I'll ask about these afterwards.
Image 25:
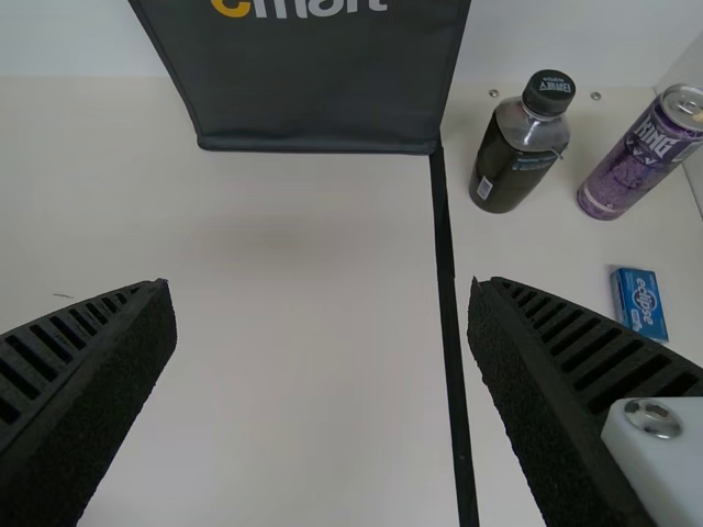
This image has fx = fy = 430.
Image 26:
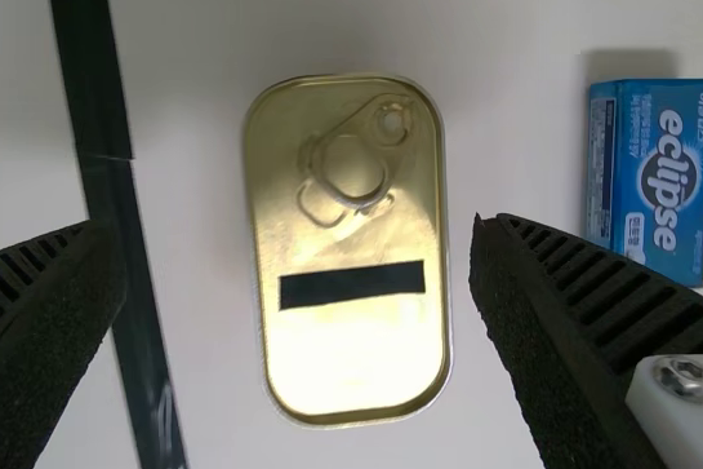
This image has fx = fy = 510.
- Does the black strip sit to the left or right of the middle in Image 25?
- Right
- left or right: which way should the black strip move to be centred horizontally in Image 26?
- Right
